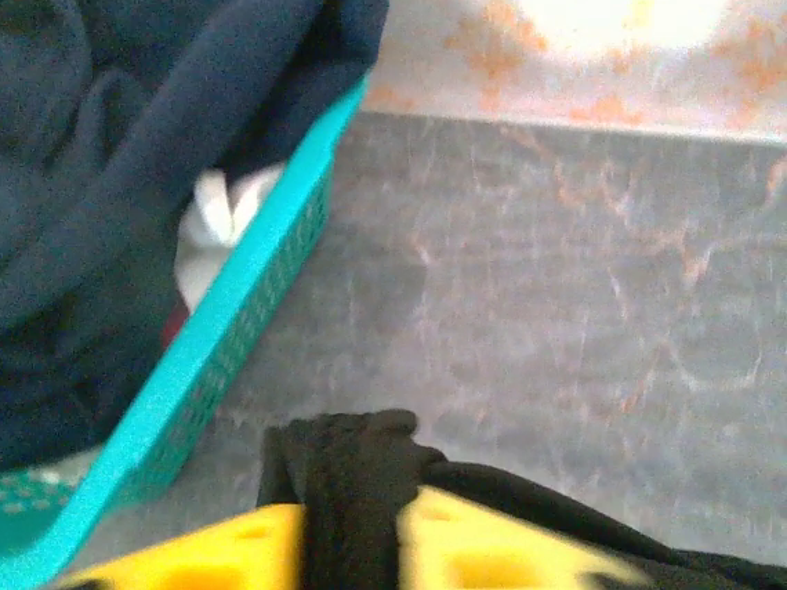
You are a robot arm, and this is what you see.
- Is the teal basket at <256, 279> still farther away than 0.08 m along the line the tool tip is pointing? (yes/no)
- Yes
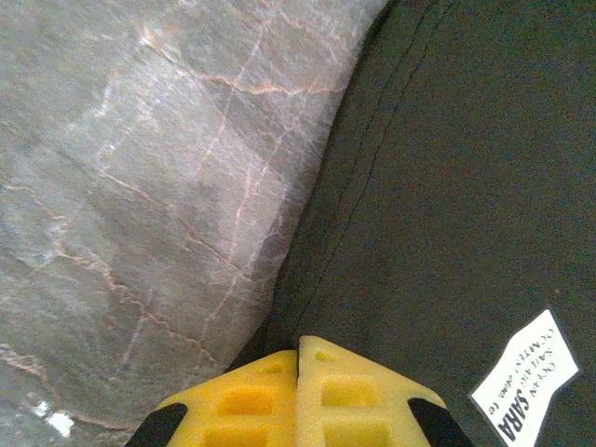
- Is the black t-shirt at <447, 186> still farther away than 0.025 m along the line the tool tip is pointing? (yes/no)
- Yes
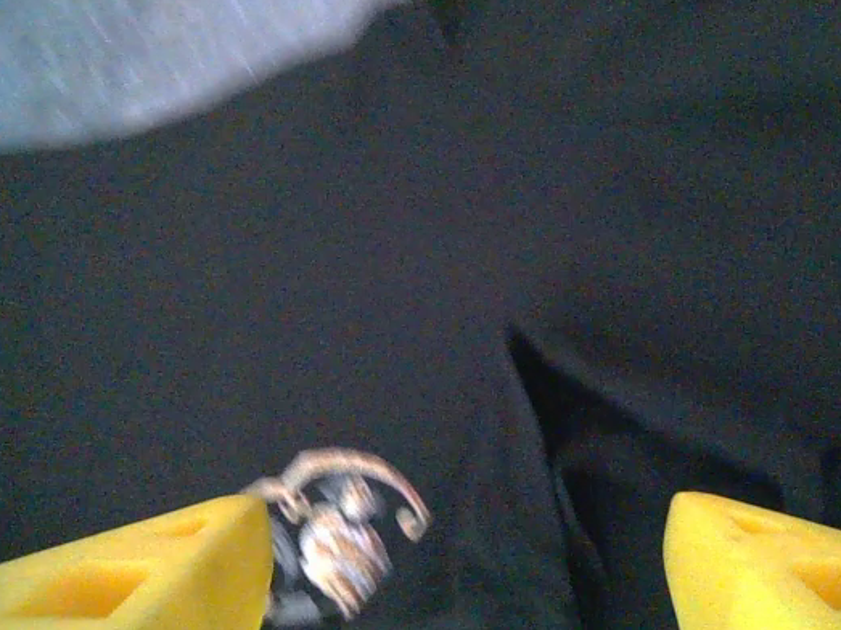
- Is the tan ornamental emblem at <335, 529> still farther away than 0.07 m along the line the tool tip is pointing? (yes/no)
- Yes
